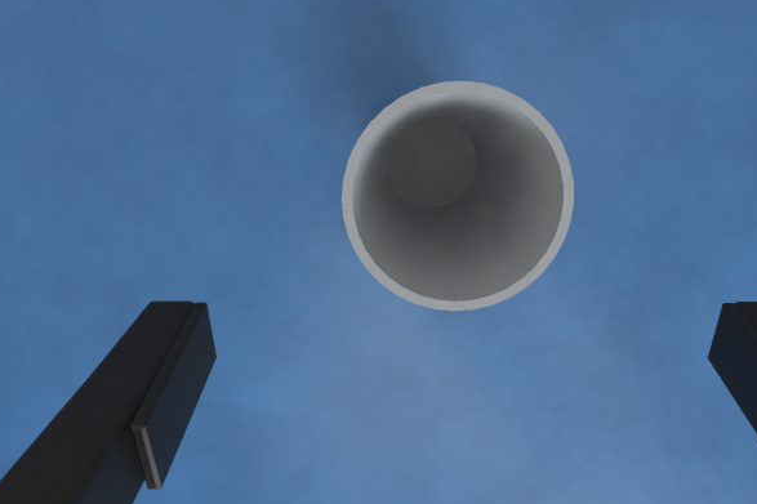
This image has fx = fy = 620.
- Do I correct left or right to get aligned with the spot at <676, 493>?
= right
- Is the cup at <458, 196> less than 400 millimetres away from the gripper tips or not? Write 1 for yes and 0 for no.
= 1
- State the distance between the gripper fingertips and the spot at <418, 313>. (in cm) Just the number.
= 18.3
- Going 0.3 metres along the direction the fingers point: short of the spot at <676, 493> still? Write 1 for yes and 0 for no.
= 0
